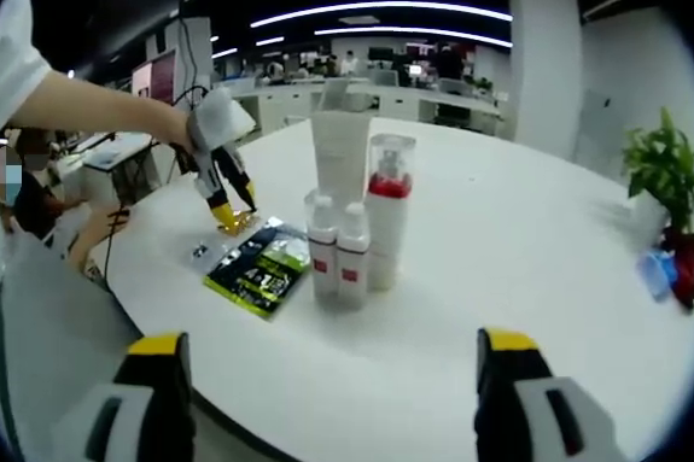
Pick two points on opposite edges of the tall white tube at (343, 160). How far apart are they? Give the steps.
Real span: about 4.9 cm
Edge pixels: (315, 158), (366, 162)
Span in pixels = sqrt((366 - 315)^2 + (162 - 158)^2) = 51 px
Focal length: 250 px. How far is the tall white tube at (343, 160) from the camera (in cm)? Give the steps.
Distance = focal length * real span / span in pixels = 250 * 4.9 / 51 = 24.0 cm
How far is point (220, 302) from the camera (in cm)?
26.7
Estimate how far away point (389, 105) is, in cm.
219.1
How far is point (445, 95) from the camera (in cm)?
250.0
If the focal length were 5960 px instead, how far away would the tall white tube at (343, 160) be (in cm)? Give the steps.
Distance = focal length * real span / span in pixels = 5960 * 4.9 / 51 = 572.6 cm
